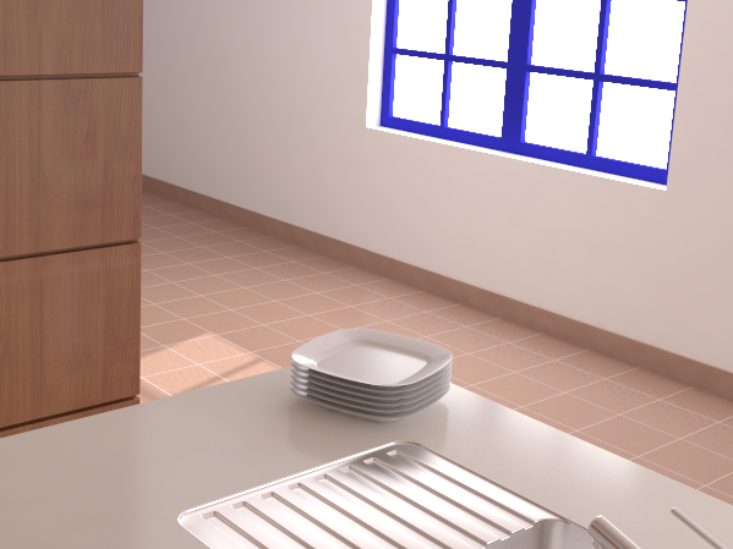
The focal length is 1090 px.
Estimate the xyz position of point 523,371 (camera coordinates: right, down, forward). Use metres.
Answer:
(0.60, 0.37, 4.18)

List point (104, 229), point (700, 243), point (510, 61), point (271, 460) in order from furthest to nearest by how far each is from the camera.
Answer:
point (510, 61)
point (700, 243)
point (104, 229)
point (271, 460)

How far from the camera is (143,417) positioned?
63.9 inches

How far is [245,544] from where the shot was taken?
4.29ft

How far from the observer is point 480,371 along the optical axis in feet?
13.6

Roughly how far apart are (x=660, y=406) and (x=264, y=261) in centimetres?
229

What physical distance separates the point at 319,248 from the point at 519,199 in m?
1.40

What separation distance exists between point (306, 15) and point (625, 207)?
7.02 ft

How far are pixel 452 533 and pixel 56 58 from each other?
1.49 m

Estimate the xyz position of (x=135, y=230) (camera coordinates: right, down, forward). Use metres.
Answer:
(-0.55, -0.11, 2.59)

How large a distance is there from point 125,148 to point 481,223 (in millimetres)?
2545

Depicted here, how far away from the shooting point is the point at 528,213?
4618mm

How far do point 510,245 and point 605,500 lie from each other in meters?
3.31

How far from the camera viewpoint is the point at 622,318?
433cm

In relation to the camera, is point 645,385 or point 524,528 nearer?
point 524,528

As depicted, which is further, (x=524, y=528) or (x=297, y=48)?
(x=297, y=48)

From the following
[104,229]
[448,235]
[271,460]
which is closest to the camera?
[271,460]

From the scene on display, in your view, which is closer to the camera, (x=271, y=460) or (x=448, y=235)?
(x=271, y=460)

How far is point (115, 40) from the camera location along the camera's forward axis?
7.99 feet

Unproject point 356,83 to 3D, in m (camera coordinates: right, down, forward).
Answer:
(-0.05, -0.94, 5.32)

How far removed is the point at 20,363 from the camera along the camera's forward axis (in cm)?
248

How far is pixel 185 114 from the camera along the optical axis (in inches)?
257

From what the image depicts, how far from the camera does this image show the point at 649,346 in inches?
167
